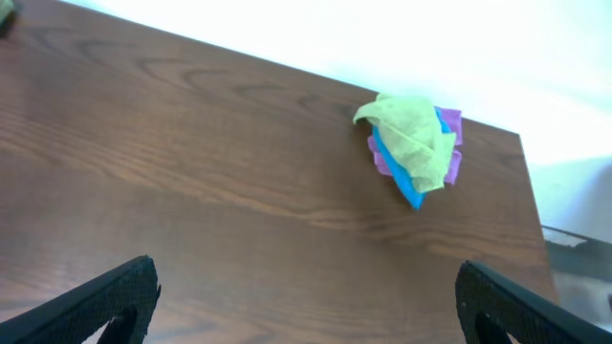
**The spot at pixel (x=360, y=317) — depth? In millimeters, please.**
Close to 489 mm.

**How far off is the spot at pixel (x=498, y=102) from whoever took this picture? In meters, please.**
Approximately 0.728 m.

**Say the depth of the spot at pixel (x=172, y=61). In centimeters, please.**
I'd say 63.2 cm.

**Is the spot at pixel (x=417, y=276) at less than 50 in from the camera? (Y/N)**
Y

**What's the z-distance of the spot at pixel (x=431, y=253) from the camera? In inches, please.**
Around 22.3 in.

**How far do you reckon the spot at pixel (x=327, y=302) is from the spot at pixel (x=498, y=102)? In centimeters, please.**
61.1 cm or so.

